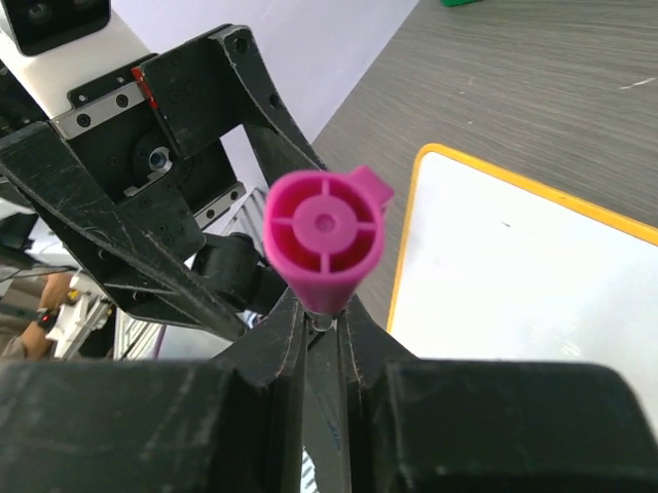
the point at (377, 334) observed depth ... 3.7 inches
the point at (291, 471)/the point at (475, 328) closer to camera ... The point at (291, 471)
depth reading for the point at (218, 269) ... 18.5 inches
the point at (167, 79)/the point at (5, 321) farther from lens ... The point at (5, 321)
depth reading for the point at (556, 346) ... 8.3 inches
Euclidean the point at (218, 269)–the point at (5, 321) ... 42.2 inches
